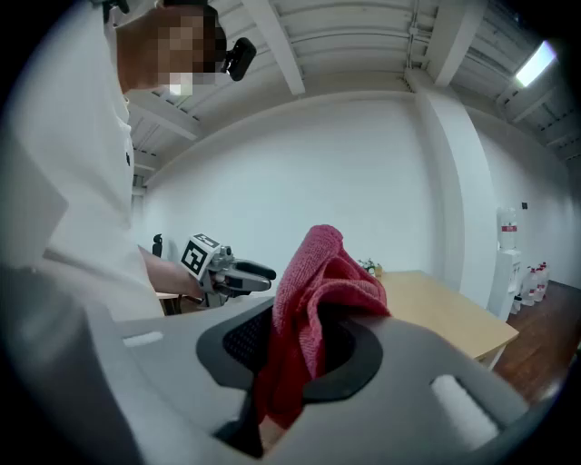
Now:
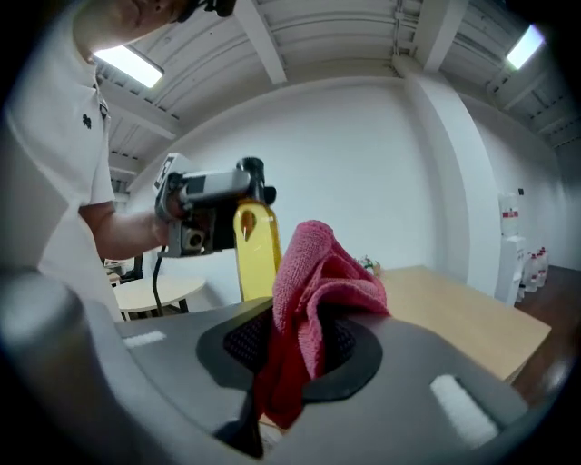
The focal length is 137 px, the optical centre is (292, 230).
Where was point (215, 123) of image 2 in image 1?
[235, 127]
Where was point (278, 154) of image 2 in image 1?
[292, 160]
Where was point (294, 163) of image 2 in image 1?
[310, 172]
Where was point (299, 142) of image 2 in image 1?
[315, 152]
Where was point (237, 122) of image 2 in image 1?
[257, 128]
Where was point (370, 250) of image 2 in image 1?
[373, 252]
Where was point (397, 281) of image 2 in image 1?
[396, 284]
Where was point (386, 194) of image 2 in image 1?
[390, 204]
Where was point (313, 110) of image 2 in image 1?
[329, 122]
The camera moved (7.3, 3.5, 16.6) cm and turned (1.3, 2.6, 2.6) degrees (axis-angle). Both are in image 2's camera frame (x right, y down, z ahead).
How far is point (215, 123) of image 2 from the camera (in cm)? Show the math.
In image 1: (235, 127)
Lens distortion: too large to triangulate
Depth ≈ 133.7 cm
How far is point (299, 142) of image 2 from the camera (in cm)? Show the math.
In image 1: (315, 152)
Lens distortion: too large to triangulate
Depth ≈ 108.8 cm
